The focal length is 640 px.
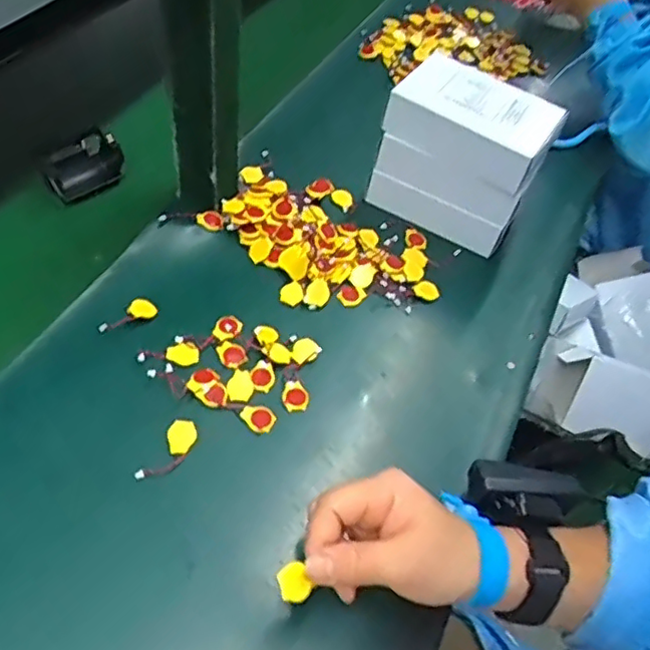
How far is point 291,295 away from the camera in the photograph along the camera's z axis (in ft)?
1.825

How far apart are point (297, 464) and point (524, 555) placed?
0.166 meters

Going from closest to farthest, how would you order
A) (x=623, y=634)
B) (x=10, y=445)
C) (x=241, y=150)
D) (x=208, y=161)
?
(x=623, y=634) < (x=10, y=445) < (x=208, y=161) < (x=241, y=150)

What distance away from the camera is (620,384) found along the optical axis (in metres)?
0.716

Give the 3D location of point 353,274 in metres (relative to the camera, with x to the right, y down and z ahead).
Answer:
(0.026, -0.046, 0.580)

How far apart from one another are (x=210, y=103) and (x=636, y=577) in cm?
44.7

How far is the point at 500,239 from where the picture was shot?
60.9 cm

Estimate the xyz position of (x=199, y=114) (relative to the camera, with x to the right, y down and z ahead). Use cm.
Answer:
(-10.3, -17.3, 52.5)

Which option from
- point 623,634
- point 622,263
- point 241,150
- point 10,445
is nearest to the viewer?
point 623,634

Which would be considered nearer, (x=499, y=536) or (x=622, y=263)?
(x=499, y=536)

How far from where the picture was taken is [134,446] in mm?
450

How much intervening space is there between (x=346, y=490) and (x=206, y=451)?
124 millimetres

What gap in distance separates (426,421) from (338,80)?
17.07 inches

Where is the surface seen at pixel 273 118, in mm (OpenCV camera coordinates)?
(-62, -247, 766)

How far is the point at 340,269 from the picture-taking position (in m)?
0.572

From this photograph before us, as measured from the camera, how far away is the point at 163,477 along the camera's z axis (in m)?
0.440

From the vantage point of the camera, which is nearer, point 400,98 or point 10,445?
point 10,445

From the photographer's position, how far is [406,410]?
0.504 metres

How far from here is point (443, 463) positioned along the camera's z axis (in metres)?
0.474

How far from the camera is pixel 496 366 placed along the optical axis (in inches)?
21.30

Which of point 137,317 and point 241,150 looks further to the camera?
point 241,150

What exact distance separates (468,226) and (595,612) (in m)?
0.350

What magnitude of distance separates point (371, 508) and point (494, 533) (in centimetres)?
8.5
